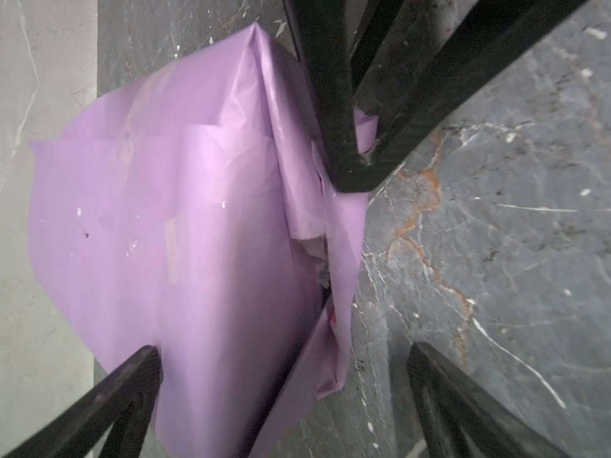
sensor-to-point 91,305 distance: 13 centimeters.
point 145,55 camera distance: 26 centimeters.
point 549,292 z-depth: 10 centimeters.
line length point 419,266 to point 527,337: 4 centimeters.
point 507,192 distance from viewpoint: 10 centimeters.
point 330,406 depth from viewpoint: 14 centimeters.
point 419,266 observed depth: 12 centimeters.
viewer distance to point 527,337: 10 centimeters.
